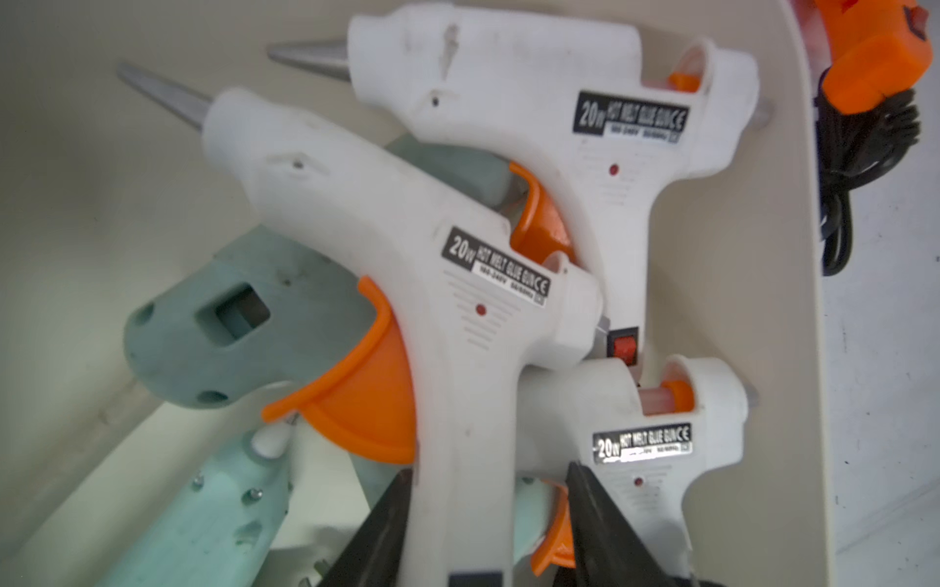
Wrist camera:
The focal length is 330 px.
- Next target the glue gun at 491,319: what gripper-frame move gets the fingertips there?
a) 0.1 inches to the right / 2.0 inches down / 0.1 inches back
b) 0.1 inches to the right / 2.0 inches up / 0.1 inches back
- b
